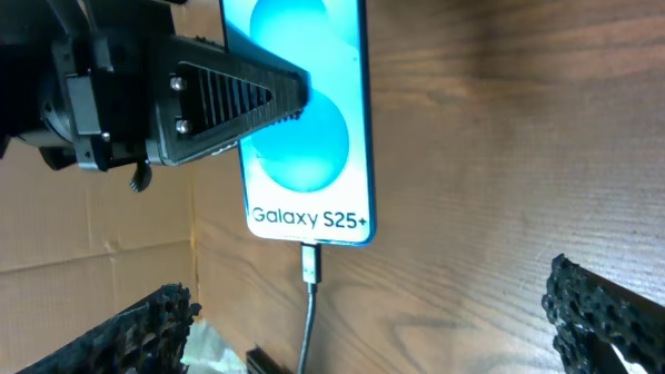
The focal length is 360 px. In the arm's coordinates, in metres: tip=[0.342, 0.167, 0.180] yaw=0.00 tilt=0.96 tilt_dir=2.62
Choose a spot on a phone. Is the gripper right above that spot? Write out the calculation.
Phone: pixel (293, 12)
Going straight down, the gripper lands at: (602, 232)
Gap right in the image ≈ -0.073 m
Gap up in the image ≈ 0.108 m
Image right, in the arm's axes = (cos(yaw), sin(yaw)) = (cos(0.00), sin(0.00)) = (1.000, 0.000)
Image up, in the arm's axes = (-sin(yaw), cos(yaw)) = (0.000, 1.000)
Move = gap right × image right + gap up × image up = -0.073 × (1.000, 0.000) + 0.108 × (0.000, 1.000) = (-0.073, 0.108) m
Goal = tip + move = (0.342, 0.167) + (-0.073, 0.108) = (0.269, 0.275) m
Length of the move = √((-0.073)² + 0.108²) = 0.130 m
Lined up (within 0.02 m)? 0.130 ≥ 0.02, so no
